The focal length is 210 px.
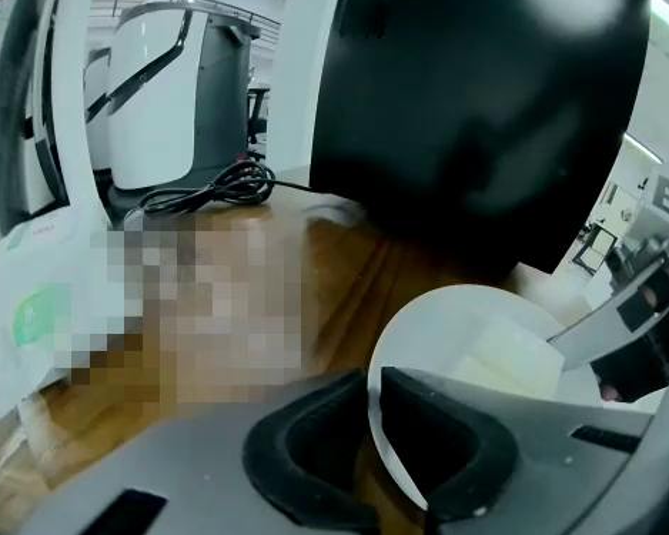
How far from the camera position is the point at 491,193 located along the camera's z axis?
19.9 centimetres

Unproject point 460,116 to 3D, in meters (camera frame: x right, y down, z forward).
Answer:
(0.127, -0.164, 0.177)

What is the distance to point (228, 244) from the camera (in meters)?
0.23

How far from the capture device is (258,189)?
1.019 ft

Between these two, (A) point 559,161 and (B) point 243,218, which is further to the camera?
(B) point 243,218

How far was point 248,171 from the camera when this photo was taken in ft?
1.01

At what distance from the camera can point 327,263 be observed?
225 millimetres

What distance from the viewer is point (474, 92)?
0.16 meters

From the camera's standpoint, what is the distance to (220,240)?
0.23 meters

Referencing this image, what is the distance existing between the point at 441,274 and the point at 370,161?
0.545 feet

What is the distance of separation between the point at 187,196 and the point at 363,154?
0.23 m

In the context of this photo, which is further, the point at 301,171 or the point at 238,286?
the point at 301,171

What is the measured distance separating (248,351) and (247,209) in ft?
0.70

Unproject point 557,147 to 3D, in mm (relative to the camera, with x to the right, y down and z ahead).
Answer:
(226, -129, 135)

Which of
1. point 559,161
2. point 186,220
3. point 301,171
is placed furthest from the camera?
point 301,171

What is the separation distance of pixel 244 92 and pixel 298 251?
123.8cm

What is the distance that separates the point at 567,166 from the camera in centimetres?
13.6

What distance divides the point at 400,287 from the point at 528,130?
0.22 meters

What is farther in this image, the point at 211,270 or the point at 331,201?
the point at 331,201

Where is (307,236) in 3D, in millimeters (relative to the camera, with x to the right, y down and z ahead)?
(-32, -37, 258)

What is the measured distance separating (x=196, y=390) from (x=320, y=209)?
0.26m

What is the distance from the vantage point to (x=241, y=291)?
0.607 feet

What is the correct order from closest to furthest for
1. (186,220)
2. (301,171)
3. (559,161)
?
(559,161)
(186,220)
(301,171)
